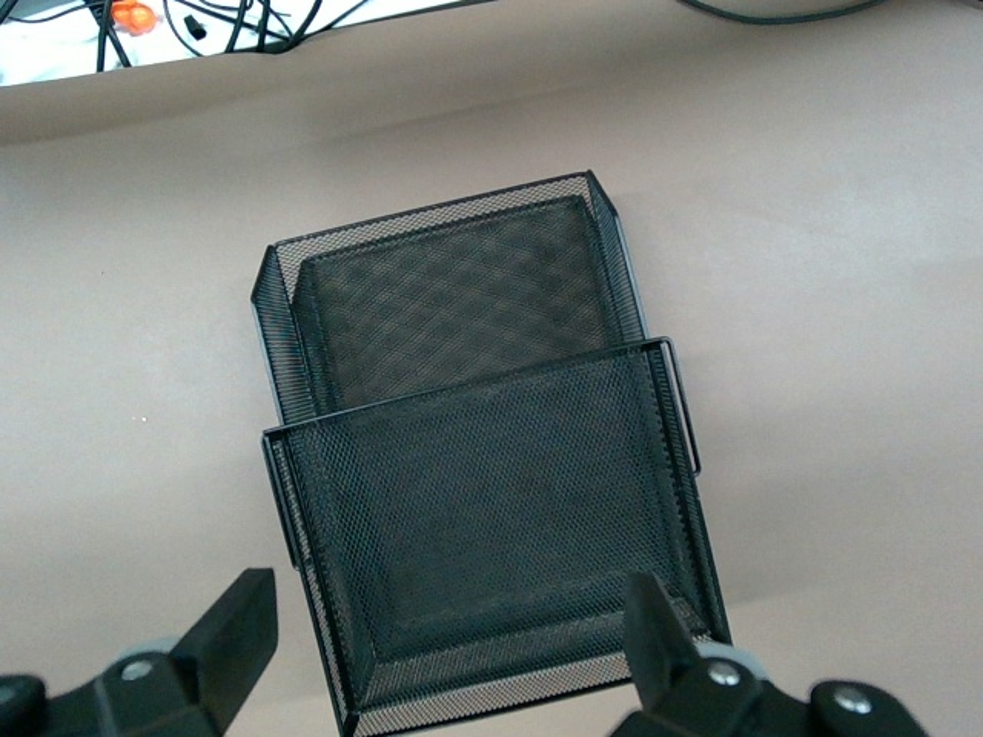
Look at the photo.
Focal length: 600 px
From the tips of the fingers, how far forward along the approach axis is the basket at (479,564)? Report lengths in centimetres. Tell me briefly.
Roughly 31 centimetres ahead of the tips.
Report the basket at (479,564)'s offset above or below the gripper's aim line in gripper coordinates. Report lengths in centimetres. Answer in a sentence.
The gripper should go 14 centimetres down.
